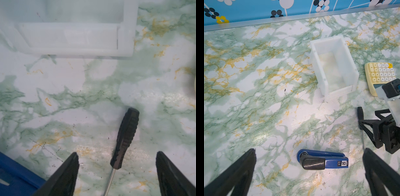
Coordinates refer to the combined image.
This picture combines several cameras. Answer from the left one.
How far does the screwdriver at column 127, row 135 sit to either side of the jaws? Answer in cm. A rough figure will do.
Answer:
Right by 2 cm.
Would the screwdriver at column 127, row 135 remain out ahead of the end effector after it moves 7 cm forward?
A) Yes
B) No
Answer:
B
